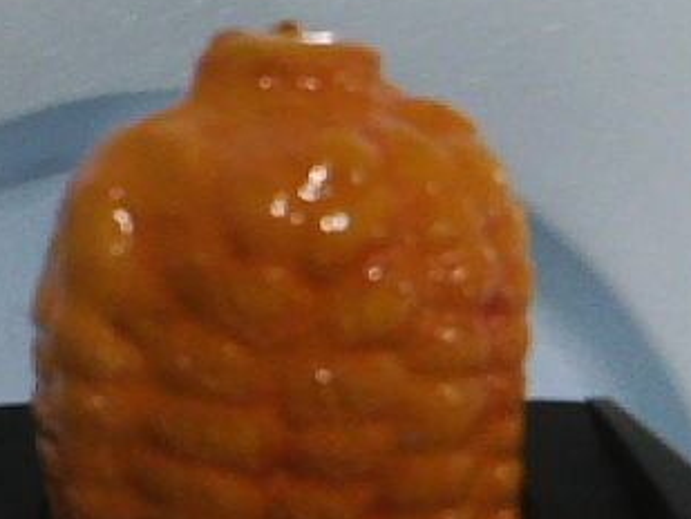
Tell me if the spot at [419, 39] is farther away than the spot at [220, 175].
Yes.
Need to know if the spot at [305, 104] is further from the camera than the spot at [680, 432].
No.
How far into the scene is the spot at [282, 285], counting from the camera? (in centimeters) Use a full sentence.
From the viewpoint of this photo, the spot at [282, 285] is 9 cm away.
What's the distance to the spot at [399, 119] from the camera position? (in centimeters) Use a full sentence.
The spot at [399, 119] sits 10 cm from the camera.
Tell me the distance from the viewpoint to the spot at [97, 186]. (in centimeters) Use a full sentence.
The spot at [97, 186] is at a depth of 9 cm.
